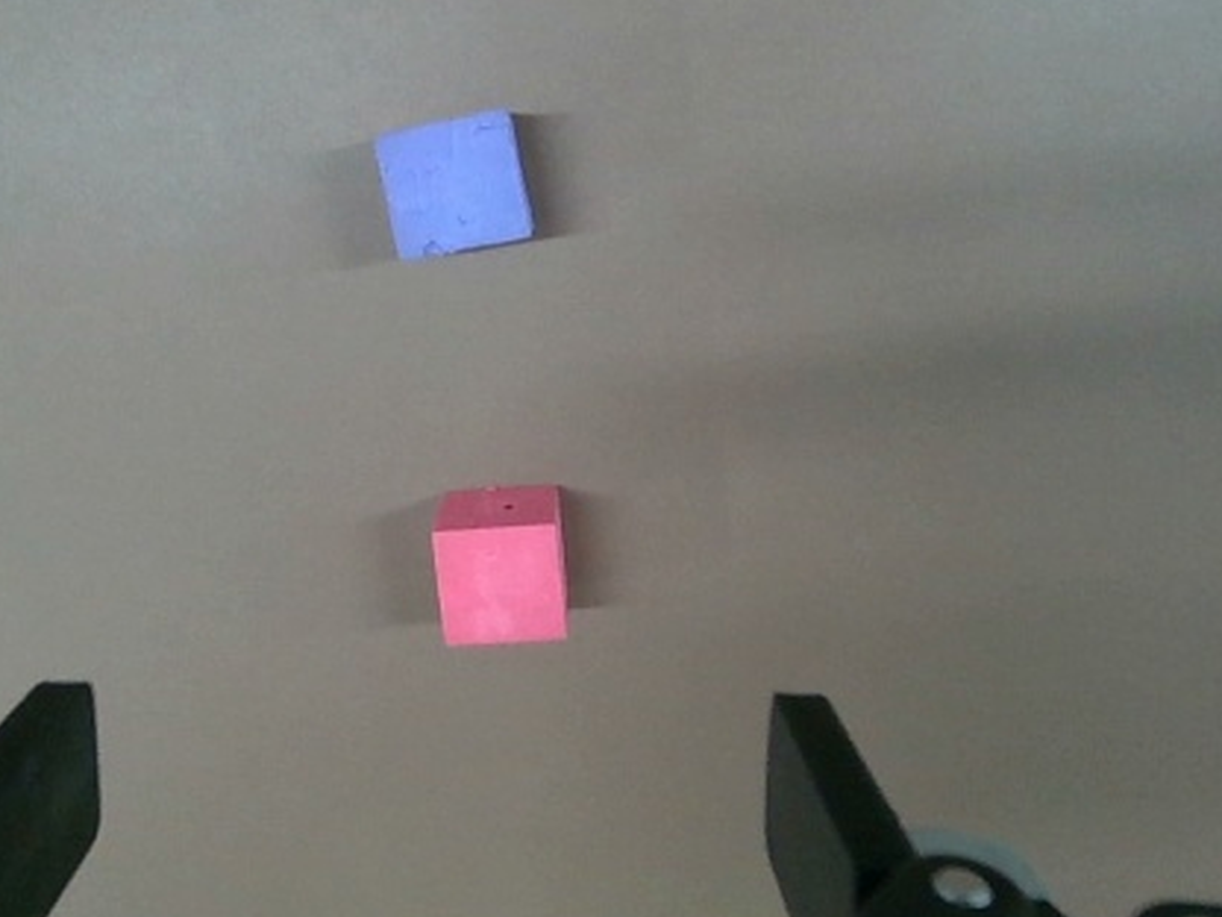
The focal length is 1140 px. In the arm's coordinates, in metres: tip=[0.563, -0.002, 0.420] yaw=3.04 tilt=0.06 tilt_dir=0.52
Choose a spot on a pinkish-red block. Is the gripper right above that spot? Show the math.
Pinkish-red block: at (500, 533)
Spot straight below the gripper: (530, 343)
Error right in the picture ≈ -0.015 m
Error up in the picture ≈ -0.084 m
Picture right, in the arm's axes = (cos(yaw), sin(yaw)) = (cos(3.04), sin(3.04)) = (-0.995, 0.101)
Picture up, in the arm's axes = (-sin(yaw), cos(yaw)) = (-0.101, -0.995)
Move = error right × picture right + error up × picture up = -0.015 × (-0.995, 0.101) + (-0.084) × (-0.101, -0.995) = (0.023, 0.082) m
Goal = tip + move = (0.563, -0.002) + (0.023, 0.082) = (0.586, 0.080) m
Distance to move = √(0.023² + 0.082²) = 0.085 m
Lined up (within 0.02 m)? 0.085 ≥ 0.02, so no
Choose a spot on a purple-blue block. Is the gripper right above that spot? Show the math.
Purple-blue block: at (453, 174)
Spot straight below the gripper: (530, 343)
Error right in the picture ≈ -0.031 m
Error up in the picture ≈ 0.086 m
Picture right, in the arm's axes = (cos(yaw), sin(yaw)) = (cos(3.04), sin(3.04)) = (-0.995, 0.101)
Picture up, in the arm's axes = (-sin(yaw), cos(yaw)) = (-0.101, -0.995)
Move = error right × picture right + error up × picture up = -0.031 × (-0.995, 0.101) + 0.086 × (-0.101, -0.995) = (0.022, -0.089) m
Goal = tip + move = (0.563, -0.002) + (0.022, -0.089) = (0.585, -0.091) m
Distance to move = √(0.022² + (-0.089)²) = 0.092 m
Lined up (within 0.02 m)? 0.092 ≥ 0.02, so no
